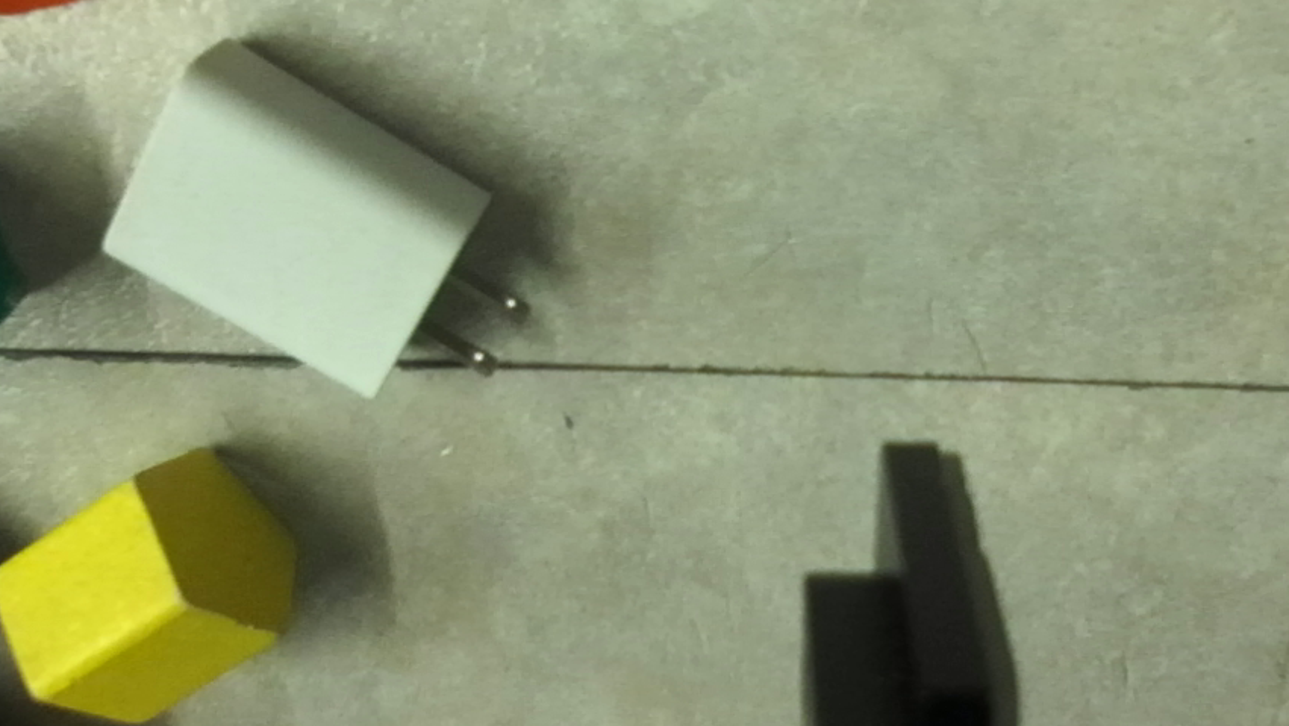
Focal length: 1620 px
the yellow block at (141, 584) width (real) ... 5.4 cm
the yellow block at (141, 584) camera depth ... 29.3 cm
